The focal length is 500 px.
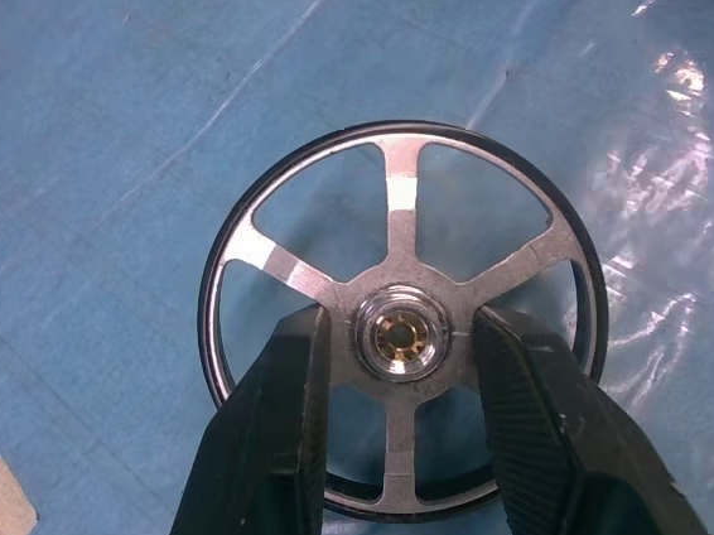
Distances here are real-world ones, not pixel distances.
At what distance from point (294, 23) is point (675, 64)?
0.113 metres

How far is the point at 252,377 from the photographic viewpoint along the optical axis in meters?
0.076

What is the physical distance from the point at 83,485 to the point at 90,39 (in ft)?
0.511

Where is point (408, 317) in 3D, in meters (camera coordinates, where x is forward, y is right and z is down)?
(0.100, 0.010, 0.010)

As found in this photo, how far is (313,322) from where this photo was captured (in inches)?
3.55

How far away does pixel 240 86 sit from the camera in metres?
0.160

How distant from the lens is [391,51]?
0.152m

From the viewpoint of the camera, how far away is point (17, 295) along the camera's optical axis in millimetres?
157

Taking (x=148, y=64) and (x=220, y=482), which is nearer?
(x=220, y=482)

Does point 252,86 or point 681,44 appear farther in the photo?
point 252,86

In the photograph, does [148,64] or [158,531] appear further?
[148,64]

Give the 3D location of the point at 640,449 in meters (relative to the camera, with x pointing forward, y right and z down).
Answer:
(0.064, 0.037, 0.024)

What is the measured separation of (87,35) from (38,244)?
3.24 inches

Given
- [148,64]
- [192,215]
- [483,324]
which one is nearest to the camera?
[483,324]

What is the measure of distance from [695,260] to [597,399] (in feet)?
0.234

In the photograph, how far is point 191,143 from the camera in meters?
0.159

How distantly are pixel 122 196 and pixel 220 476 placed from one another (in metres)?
0.124

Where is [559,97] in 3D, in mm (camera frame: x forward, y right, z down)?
(136, 56, -47)

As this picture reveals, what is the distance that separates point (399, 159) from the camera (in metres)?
0.102

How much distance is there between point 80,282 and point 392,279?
0.109m

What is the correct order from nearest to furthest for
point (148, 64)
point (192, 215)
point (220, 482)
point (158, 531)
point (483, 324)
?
1. point (220, 482)
2. point (483, 324)
3. point (158, 531)
4. point (192, 215)
5. point (148, 64)

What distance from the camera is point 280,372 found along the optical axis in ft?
0.248

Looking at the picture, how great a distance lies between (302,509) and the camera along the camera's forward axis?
0.063 metres
